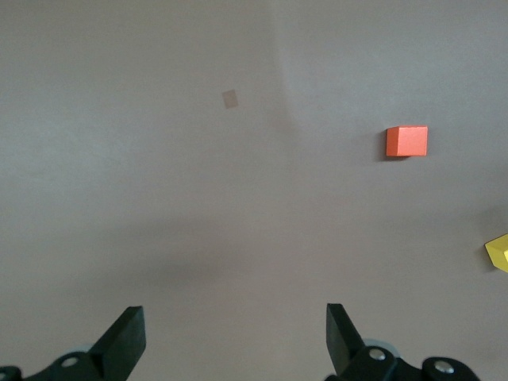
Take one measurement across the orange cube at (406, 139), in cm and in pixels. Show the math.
Physical span ~ 5.1 cm
Edge pixels: (406, 125), (406, 156)
Span in the image = 156 - 125 = 31 px
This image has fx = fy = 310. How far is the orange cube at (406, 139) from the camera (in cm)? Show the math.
Distance from the camera = focal length * physical span / span in the image = 310 * 5.1 / 31 = 51.0 cm
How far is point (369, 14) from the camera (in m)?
0.521
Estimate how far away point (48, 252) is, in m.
0.588
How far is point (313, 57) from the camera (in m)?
0.532
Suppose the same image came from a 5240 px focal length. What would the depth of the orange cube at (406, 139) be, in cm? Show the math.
Distance from the camera = focal length * physical span / span in the image = 5240 * 5.1 / 31 = 862.1 cm
